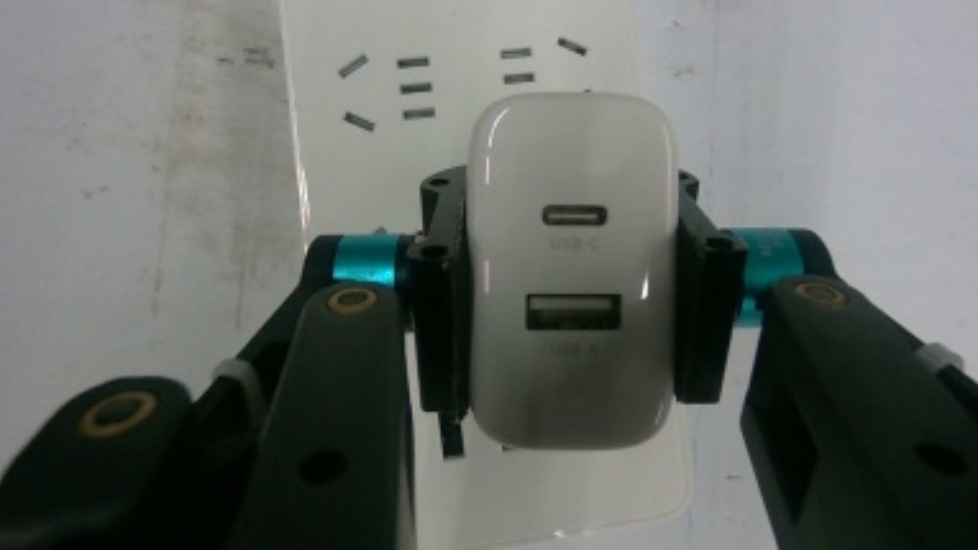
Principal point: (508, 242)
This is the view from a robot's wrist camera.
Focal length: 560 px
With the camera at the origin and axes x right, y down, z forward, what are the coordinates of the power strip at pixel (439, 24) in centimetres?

(-1.7, -5.4, 13.7)

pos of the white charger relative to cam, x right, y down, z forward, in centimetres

(1.1, -1.4, 9.5)

